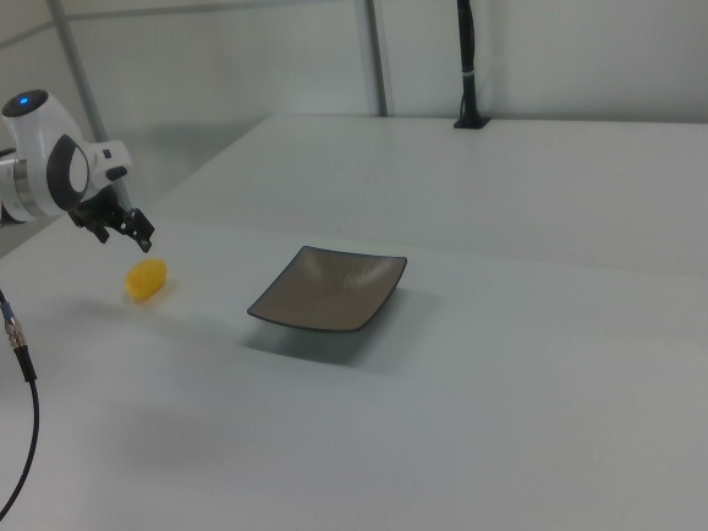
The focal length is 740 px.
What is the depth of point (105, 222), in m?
1.252
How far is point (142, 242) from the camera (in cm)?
129.8
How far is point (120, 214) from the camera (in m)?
1.245
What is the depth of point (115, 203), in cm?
123.3
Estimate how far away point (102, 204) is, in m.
1.208
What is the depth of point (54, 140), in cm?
105.5
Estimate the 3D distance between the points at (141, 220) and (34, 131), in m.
0.258
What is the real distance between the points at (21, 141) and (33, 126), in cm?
2.7
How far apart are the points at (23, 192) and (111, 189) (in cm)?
20.8
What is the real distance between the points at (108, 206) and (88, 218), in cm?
3.9
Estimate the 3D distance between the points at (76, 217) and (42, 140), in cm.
27.1
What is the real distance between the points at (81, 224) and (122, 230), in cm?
9.9
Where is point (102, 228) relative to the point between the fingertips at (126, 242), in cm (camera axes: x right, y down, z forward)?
-4.4, -2.6, -0.2
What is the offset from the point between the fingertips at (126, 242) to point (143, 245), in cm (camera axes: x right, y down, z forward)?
3.9, 0.6, -3.6
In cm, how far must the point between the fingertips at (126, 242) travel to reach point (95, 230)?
5.7
